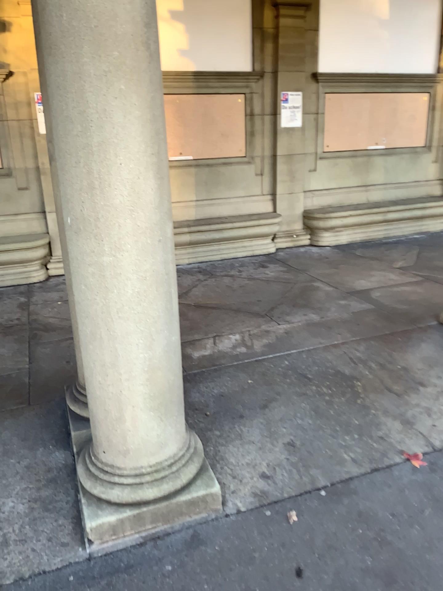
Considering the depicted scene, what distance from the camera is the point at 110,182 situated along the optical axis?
1.68 m

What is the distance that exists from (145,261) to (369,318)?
2.79m

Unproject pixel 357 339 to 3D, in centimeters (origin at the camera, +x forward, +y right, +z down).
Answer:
(374, 105, 39)

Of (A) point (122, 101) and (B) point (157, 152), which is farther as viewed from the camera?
(B) point (157, 152)

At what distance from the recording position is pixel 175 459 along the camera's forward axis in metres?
2.09

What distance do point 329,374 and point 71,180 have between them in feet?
7.18

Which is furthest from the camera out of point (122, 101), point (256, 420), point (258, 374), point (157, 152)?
point (258, 374)

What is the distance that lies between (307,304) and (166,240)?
2.83 m

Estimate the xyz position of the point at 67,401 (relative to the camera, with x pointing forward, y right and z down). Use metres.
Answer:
(2.71, -0.85, 0.62)

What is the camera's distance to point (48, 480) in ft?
7.64

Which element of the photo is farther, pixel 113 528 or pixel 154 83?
pixel 113 528

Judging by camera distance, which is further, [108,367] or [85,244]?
[108,367]

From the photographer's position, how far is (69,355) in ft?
11.8

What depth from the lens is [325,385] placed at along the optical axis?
3105 mm

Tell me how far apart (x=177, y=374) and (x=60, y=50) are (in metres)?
1.26

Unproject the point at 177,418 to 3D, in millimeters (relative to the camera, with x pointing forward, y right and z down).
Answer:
(2084, -183, 550)

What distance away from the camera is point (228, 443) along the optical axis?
8.44 ft

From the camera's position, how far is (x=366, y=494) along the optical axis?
2.20 metres

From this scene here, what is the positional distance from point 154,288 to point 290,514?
1.14 meters

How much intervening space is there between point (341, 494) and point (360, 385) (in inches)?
39.3

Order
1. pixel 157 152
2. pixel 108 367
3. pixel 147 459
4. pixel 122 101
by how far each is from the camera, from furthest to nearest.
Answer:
pixel 147 459 → pixel 108 367 → pixel 157 152 → pixel 122 101

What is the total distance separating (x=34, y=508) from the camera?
2172mm

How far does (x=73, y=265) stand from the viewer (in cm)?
181
